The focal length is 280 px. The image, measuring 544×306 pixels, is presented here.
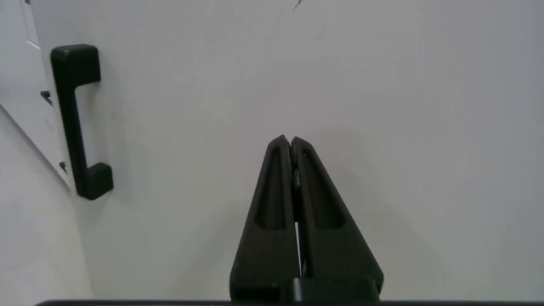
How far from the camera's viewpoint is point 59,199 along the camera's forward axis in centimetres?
98.4

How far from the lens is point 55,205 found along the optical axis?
0.958m

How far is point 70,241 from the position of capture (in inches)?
32.74

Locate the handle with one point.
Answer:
(76, 119)

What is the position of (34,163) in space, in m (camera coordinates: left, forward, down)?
(1.002, 1.168, 0.037)

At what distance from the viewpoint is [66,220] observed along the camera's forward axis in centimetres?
90.4

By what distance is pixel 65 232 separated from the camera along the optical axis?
858 mm

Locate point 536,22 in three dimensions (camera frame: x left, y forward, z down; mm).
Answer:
(-153, 156, -76)

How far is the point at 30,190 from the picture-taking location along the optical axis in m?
1.016

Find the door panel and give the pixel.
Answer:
[408,101]

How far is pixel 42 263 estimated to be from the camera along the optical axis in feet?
2.496

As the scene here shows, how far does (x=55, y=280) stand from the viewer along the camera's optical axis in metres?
0.722
